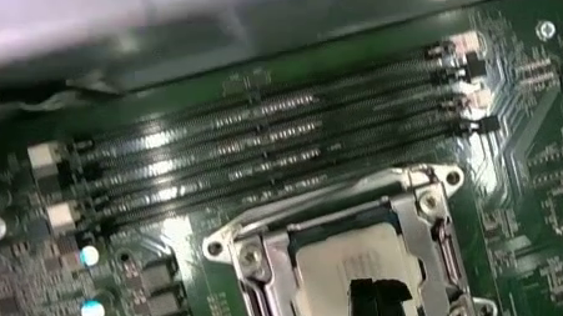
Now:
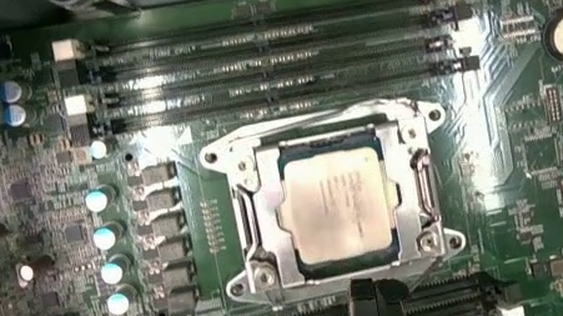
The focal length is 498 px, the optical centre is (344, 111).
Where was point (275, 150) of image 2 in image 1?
[284, 235]
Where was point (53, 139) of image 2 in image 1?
[39, 244]
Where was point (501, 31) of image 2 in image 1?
[517, 79]
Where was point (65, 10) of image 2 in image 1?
[39, 111]
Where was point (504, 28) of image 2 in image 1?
[520, 75]
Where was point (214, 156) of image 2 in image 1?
[218, 247]
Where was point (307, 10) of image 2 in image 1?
[306, 79]
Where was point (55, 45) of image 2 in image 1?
[31, 151]
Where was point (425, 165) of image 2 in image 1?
[447, 235]
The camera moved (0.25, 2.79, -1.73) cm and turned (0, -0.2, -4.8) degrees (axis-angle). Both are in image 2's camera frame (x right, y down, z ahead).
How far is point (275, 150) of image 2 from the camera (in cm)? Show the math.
Match in image 1: (284, 235)
Lens distortion: small
With the camera's turn undone = (284, 235) rotated by (0, 0.2, 4.8) degrees = (276, 230)
Shift in y = 230 - 150 = 80 px
Pixels from centre = 230 - 111 = 119 px
Depth = (focal length * move down - pixels from centre * move ahead) / shift = (498 * 2.79 - 119 * (-1.73)) / 80 = (1389.42 - (-205.87)) / 80 = 1595.29 / 80 = 19.9 cm
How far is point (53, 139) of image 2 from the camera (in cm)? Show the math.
Match in image 1: (39, 244)
Lens distortion: small
With the camera's turn undone = (39, 244) rotated by (0, 0.2, 4.8) degrees = (31, 218)
Shift in y = 218 - 139 = 79 px
Pixels from centre = 218 - 111 = 107 px
Depth = (focal length * move down - pixels from centre * move ahead) / shift = (498 * 2.79 - 107 * (-1.73)) / 79 = (1389.42 - (-185.11)) / 79 = 1574.53 / 79 = 19.9 cm
